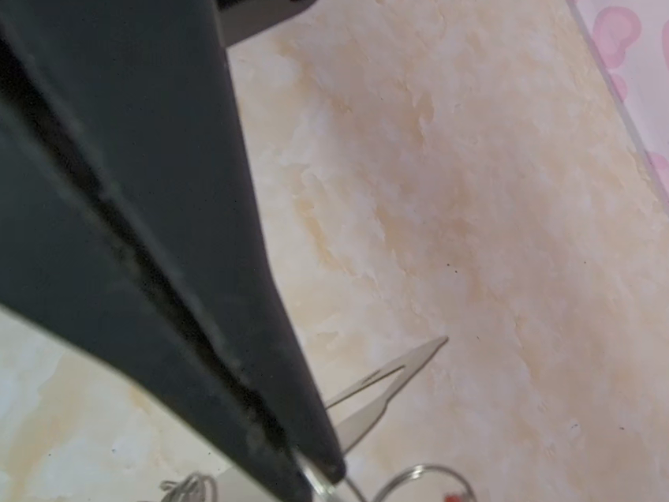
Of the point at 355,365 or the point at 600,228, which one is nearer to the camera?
the point at 355,365

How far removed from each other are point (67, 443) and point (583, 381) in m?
0.34

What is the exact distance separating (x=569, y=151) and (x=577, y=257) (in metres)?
0.10

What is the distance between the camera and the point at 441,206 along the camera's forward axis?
1.318ft

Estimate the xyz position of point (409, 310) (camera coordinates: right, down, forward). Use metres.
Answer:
(0.055, 0.039, 0.371)

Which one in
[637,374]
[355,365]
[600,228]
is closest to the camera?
[355,365]

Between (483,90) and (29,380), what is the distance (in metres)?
0.36

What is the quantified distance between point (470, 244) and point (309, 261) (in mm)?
125

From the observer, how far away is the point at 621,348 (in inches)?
16.12

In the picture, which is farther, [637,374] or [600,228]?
[600,228]

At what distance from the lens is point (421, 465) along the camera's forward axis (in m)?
0.34

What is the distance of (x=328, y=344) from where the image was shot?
0.35 meters

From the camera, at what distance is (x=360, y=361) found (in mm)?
352

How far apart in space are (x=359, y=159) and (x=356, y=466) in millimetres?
196

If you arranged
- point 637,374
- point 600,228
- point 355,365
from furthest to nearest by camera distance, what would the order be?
1. point 600,228
2. point 637,374
3. point 355,365

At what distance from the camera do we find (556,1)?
1.680ft

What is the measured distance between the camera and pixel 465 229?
0.40 m

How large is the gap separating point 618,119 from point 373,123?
0.882 ft

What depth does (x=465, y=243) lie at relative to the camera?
0.40 metres

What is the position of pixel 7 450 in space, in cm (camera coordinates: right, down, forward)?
(-14.9, 8.8, 29.9)

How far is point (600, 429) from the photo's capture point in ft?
1.25

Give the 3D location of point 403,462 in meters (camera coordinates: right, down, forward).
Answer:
(0.047, 0.126, 0.340)
